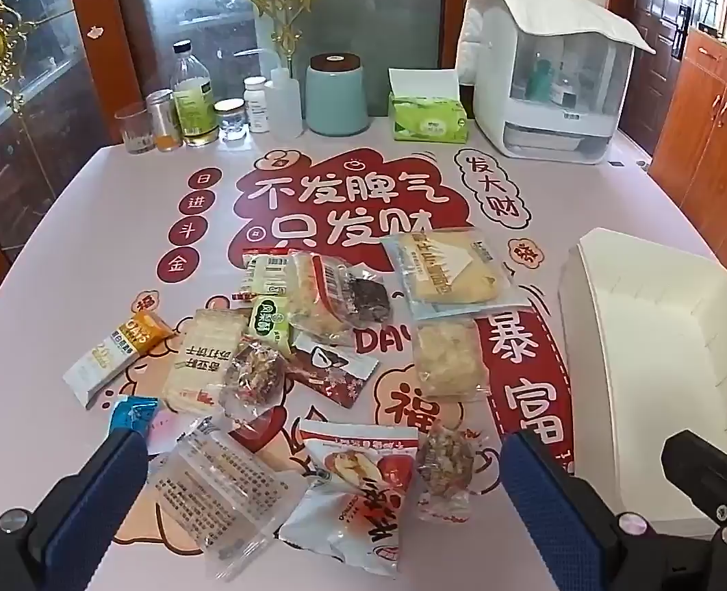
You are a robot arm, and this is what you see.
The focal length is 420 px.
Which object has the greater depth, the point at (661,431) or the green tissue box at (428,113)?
green tissue box at (428,113)

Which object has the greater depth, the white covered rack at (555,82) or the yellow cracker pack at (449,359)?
white covered rack

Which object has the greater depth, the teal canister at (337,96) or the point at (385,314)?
teal canister at (337,96)

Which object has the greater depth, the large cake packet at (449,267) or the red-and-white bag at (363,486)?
large cake packet

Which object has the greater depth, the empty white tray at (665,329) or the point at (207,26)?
point at (207,26)

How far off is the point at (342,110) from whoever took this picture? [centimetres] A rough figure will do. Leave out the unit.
67

